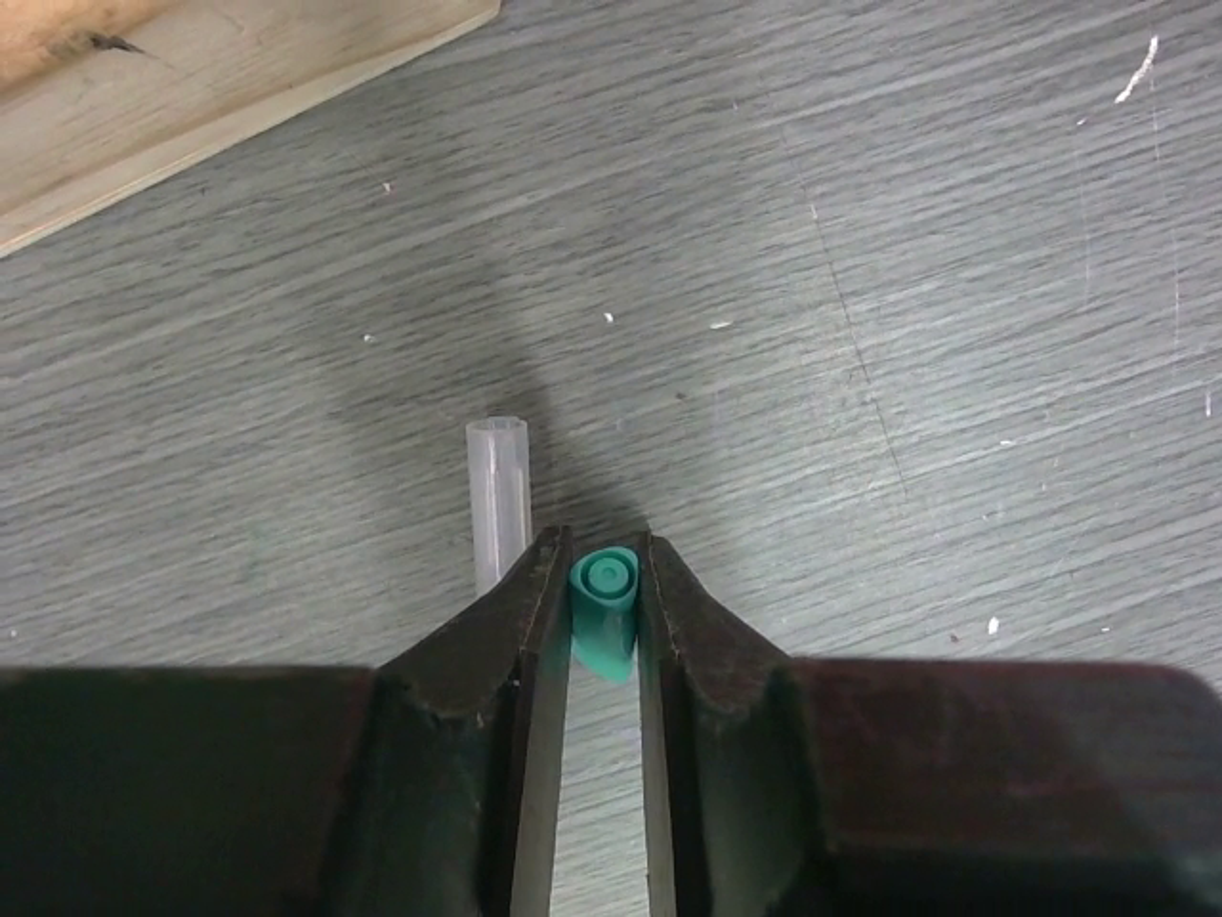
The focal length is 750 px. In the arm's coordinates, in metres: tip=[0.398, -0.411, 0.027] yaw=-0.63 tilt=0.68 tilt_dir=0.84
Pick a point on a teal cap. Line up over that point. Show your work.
Teal cap: pixel (604, 577)
Going straight down, the gripper lands at: (601, 546)
Offset right in the picture ≈ -0.001 m
Offset up in the picture ≈ 0.001 m
Picture right, in the arm's axes = (cos(yaw), sin(yaw)) = (cos(-0.63), sin(-0.63)) = (0.808, -0.589)
Picture up, in the arm's axes = (-sin(yaw), cos(yaw)) = (0.589, 0.808)
Move = offset right * picture right + offset up * picture up = -0.001 * (0.808, -0.589) + 0.001 * (0.589, 0.808) = (0.000, 0.001) m
Target = tip + move = (0.398, -0.411) + (0.000, 0.001) = (0.398, -0.410) m
Distance to move = sqrt(0.000^2 + 0.001^2) = 0.001 m
Lined up before the move (within 0.02 m)? 0.001 < 0.02, so yes
